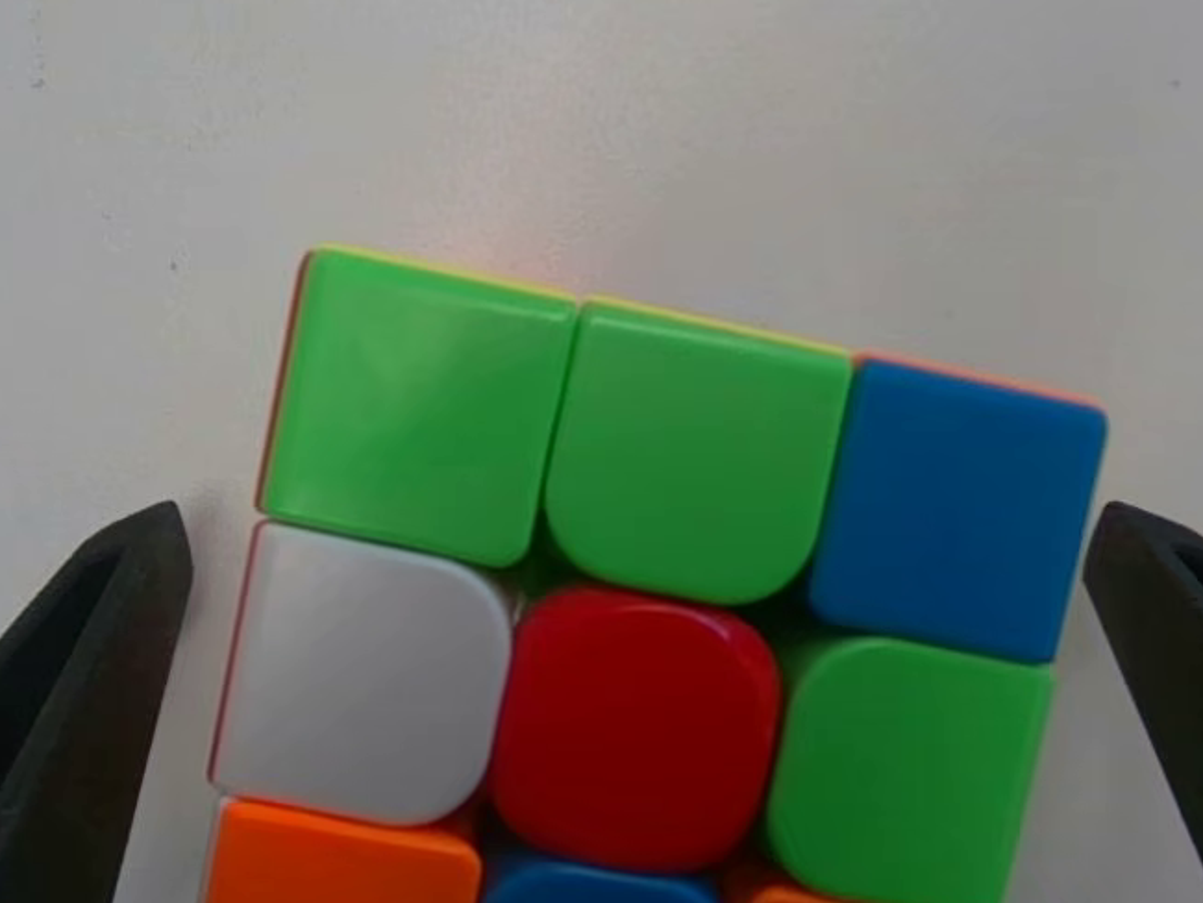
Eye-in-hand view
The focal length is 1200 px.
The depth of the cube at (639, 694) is 8.1 cm.
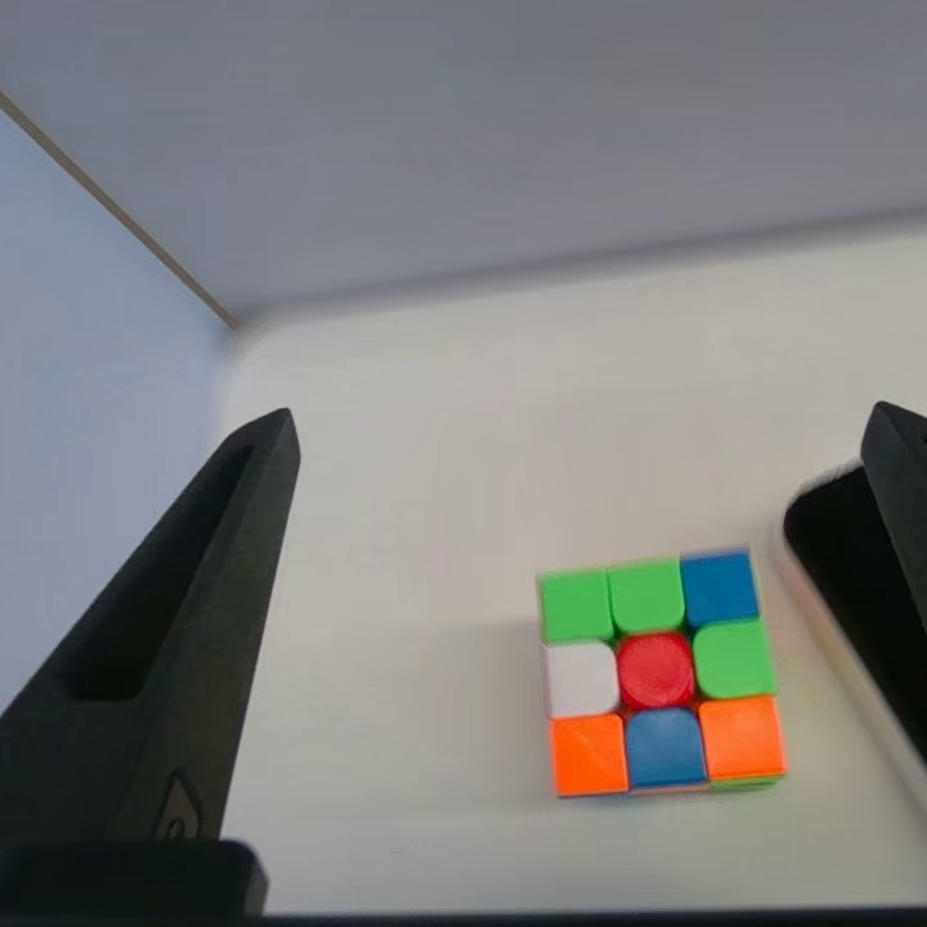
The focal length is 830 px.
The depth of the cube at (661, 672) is 21.1 cm.
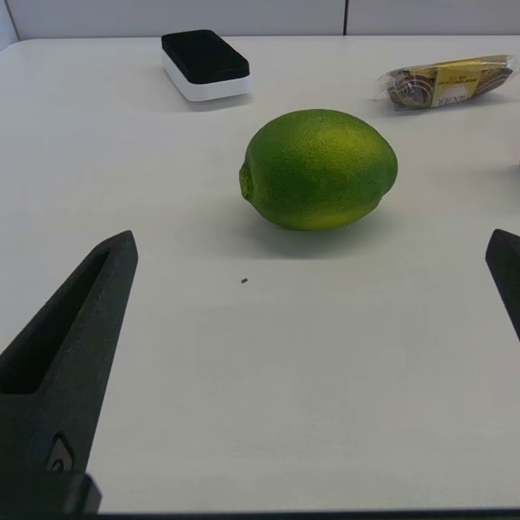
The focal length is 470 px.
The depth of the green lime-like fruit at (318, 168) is 23.6 cm.
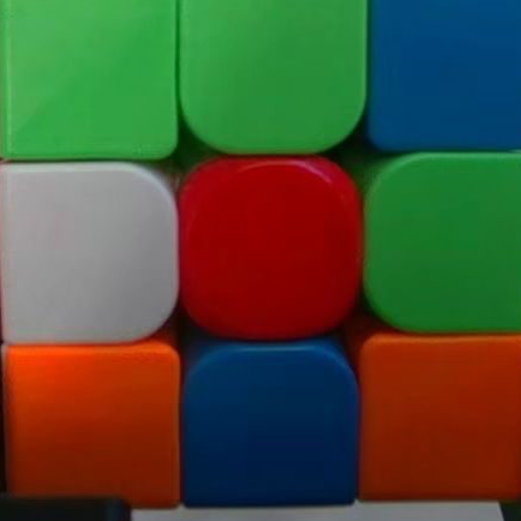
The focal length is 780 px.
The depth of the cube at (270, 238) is 8.1 cm.
